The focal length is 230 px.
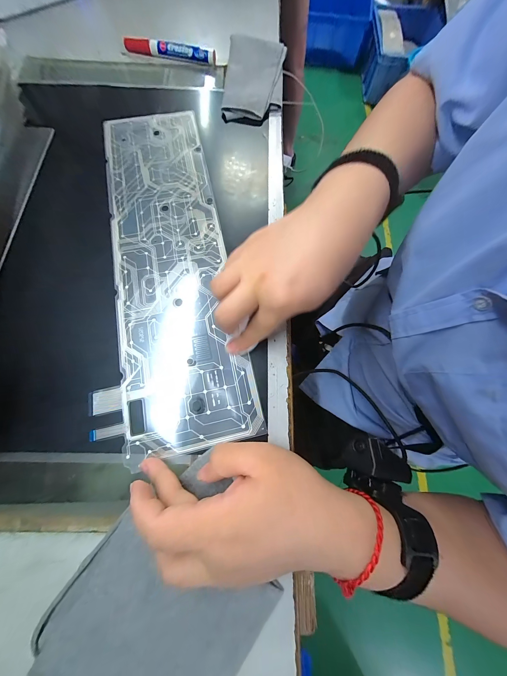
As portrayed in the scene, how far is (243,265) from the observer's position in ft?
0.599

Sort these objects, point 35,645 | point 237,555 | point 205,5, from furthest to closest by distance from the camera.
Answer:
point 205,5 → point 35,645 → point 237,555

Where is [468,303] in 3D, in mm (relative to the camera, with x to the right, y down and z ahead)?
(179, -29, 193)

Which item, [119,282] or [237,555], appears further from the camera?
[119,282]

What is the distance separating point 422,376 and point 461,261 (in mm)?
112

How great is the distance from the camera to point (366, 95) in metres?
1.804

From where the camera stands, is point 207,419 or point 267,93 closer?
point 207,419

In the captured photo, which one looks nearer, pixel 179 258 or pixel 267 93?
pixel 179 258

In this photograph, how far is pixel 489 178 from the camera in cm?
17.4

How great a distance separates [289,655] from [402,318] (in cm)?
29.2

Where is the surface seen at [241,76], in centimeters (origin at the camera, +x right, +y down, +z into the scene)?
(-1.7, -37.3, 33.0)

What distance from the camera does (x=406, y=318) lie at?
23.6 cm

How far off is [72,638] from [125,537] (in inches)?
2.38

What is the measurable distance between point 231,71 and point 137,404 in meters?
0.456

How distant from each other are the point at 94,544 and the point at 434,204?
41.0cm

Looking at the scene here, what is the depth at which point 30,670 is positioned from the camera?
154 millimetres

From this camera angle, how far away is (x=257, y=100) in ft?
1.069

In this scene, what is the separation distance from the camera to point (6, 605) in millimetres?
168

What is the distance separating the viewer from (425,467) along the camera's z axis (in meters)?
0.405

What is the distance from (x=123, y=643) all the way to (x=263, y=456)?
0.150 m

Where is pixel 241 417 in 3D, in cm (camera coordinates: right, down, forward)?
(-1.1, 7.2, 21.1)

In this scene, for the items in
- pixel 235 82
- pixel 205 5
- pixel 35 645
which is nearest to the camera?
pixel 35 645

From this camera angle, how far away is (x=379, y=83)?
5.581 feet
